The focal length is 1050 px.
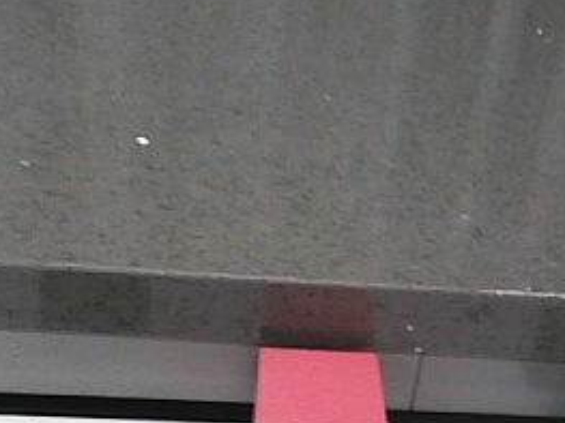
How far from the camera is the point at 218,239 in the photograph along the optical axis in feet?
1.789

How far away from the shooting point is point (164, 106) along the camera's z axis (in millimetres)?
689

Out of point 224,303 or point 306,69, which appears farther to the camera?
point 306,69

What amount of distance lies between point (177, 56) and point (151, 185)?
7.96 inches

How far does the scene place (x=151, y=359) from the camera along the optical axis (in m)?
0.546

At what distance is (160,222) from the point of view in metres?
0.556

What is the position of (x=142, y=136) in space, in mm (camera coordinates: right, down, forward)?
(-85, -45, 647)

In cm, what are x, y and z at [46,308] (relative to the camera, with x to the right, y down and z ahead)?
(-11.7, 4.8, 52.4)

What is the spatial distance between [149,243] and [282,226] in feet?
0.240

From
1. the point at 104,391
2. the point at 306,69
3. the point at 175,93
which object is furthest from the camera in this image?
the point at 306,69

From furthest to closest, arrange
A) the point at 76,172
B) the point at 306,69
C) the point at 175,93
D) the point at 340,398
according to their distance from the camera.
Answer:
the point at 306,69 > the point at 175,93 > the point at 76,172 > the point at 340,398

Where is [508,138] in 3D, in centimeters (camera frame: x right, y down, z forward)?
(14.7, -4.7, 68.9)

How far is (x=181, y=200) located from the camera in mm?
577

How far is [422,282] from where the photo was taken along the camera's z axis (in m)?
0.523

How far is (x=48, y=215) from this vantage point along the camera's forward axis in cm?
55.2

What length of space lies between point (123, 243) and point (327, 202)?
4.79 inches

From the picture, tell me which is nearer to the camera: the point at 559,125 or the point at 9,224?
the point at 9,224

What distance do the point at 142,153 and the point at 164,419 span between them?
0.527ft

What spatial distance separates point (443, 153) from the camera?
2.166 ft

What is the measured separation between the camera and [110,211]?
1.841ft

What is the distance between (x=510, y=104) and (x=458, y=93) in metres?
0.037

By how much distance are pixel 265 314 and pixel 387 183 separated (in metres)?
0.134

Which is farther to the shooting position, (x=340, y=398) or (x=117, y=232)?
(x=117, y=232)
